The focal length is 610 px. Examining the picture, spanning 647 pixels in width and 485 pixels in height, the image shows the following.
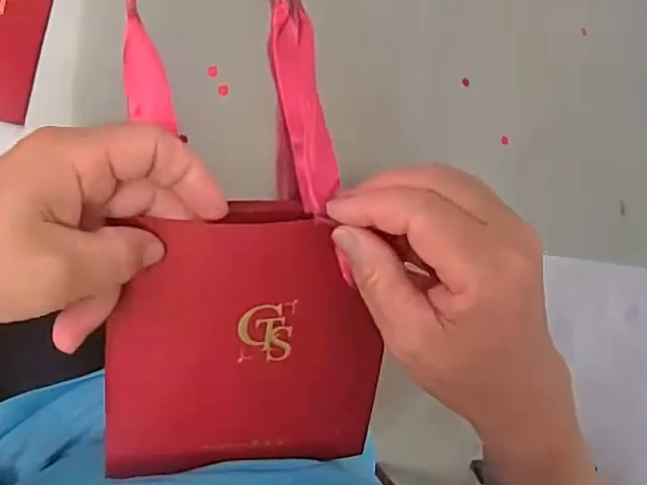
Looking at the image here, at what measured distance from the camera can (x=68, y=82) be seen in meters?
0.26

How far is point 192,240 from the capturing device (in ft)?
0.83

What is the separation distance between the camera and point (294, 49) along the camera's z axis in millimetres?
288

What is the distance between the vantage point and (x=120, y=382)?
26.8cm

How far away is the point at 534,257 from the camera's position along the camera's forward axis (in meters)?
0.24

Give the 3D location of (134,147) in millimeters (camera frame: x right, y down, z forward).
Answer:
(-69, -35, 216)

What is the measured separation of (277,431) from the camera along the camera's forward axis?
0.30 metres

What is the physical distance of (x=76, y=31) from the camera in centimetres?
25.8

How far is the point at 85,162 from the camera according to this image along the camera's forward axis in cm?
20.3

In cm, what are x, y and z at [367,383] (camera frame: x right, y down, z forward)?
(2.5, 7.3, 31.5)

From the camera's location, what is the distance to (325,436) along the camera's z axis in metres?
0.31
